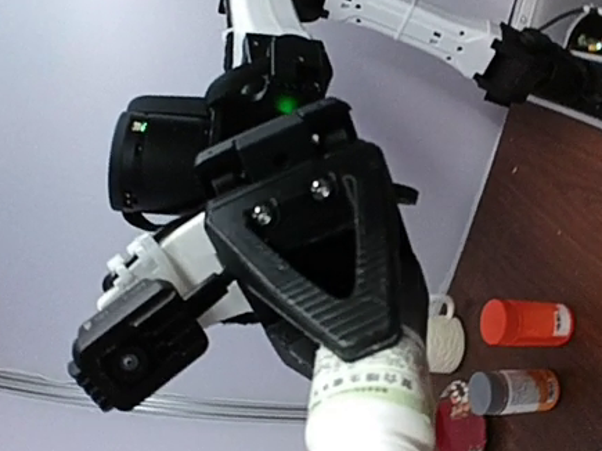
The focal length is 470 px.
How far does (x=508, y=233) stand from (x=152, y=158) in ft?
1.837

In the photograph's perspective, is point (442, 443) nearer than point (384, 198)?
No

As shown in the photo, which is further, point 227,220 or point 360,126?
point 360,126

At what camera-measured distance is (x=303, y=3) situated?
465 mm

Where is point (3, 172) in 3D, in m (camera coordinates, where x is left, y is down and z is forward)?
(0.510, -0.094, 0.688)

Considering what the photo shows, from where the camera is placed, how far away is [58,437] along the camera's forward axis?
78.2 centimetres

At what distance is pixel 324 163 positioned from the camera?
0.510ft

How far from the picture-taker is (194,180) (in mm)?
238

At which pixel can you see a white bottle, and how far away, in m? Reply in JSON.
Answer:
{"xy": [368, 430], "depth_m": 0.085}

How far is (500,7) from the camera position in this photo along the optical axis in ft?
2.170

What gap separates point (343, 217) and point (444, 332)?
627 millimetres

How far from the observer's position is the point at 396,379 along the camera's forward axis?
0.096 metres

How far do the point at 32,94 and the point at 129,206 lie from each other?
0.559m

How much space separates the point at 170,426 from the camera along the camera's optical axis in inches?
34.69

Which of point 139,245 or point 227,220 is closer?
point 227,220

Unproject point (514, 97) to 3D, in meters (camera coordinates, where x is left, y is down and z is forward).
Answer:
(-0.243, -0.151, 0.487)

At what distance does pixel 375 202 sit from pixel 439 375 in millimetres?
728

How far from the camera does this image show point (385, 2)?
45.3 centimetres
